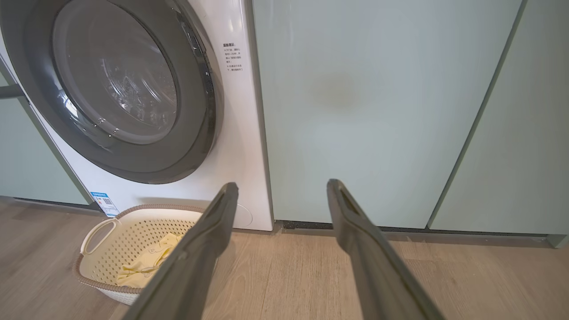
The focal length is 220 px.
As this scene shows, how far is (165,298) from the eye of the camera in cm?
6.1

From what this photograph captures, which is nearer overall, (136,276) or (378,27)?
(378,27)

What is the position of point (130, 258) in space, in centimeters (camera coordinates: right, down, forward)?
(-43.4, 27.9, 60.3)

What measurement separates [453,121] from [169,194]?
0.720 metres

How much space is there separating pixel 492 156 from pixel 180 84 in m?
0.652

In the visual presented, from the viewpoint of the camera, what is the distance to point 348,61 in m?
0.382

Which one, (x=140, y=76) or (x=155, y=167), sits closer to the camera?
(x=140, y=76)

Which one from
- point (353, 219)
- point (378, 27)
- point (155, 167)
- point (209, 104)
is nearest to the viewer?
point (353, 219)

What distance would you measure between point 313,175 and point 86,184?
27.74 inches

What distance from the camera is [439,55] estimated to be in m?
0.359

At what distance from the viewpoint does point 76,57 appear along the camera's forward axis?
1.513 ft

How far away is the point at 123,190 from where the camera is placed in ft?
2.136

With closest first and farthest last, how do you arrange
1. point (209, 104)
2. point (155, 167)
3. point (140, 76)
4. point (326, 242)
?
point (209, 104) → point (140, 76) → point (155, 167) → point (326, 242)

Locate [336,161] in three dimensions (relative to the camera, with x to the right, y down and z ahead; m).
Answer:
(0.120, 0.006, 0.499)

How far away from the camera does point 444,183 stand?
0.497 m

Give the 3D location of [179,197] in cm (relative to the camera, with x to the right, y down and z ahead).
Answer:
(-30.4, 11.1, 63.4)

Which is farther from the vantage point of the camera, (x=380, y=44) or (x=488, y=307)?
(x=488, y=307)

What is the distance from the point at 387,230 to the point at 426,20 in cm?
51.6

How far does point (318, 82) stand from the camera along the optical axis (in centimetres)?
40.9

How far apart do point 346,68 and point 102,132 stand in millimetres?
590

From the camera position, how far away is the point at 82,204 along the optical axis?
2.438ft

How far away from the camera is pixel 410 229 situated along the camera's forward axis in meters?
0.601

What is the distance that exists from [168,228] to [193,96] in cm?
43.4
